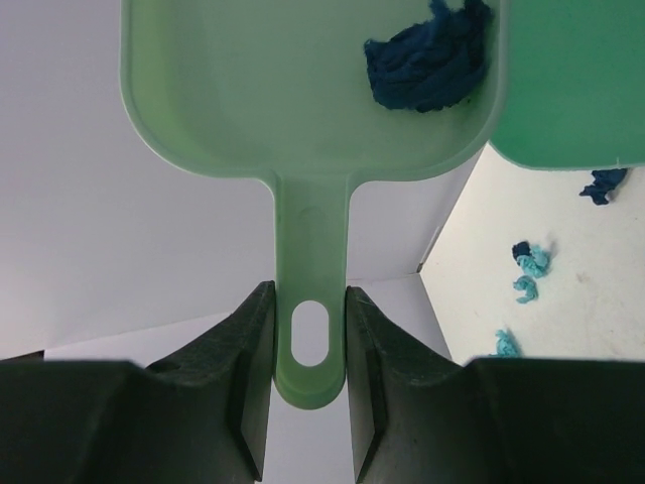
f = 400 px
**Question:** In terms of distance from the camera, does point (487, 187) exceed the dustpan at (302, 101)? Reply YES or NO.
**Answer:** YES.

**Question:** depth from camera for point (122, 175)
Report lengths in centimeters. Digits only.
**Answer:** 56.4

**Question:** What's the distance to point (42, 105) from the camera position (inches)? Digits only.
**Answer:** 17.9

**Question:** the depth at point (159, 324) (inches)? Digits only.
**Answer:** 37.9

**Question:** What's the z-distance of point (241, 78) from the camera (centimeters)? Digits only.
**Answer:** 15.1

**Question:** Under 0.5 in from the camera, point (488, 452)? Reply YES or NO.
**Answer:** NO.

